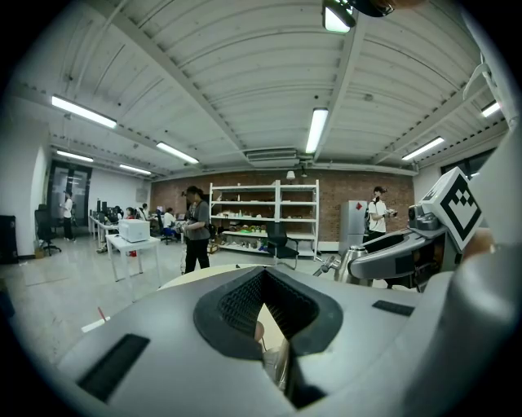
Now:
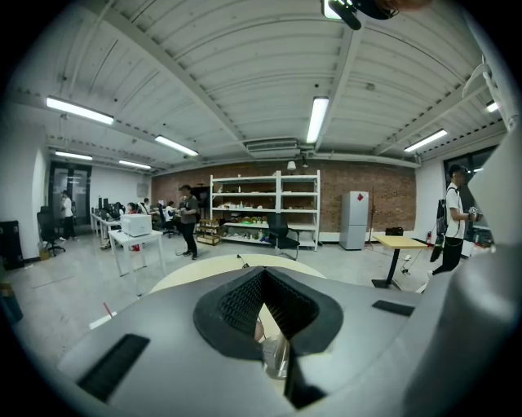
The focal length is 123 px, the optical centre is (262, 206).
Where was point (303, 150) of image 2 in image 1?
[302, 160]
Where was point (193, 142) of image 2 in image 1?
[194, 149]
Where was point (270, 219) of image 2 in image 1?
[269, 228]
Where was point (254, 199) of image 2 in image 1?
[254, 207]
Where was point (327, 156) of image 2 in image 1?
[326, 166]
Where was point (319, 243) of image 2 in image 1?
[318, 252]
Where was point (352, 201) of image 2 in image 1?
[351, 210]
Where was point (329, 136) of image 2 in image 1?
[328, 146]
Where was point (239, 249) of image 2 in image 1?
[237, 258]
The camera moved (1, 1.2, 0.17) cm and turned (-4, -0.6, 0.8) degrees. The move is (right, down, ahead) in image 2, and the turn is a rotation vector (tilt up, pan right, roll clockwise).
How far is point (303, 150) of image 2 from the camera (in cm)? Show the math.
In image 1: (302, 160)
Lens distortion: too large to triangulate
Estimated depth ≈ 303.9 cm
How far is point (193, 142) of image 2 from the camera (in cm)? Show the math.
In image 1: (194, 149)
Lens distortion: too large to triangulate
Estimated depth ≈ 290.6 cm
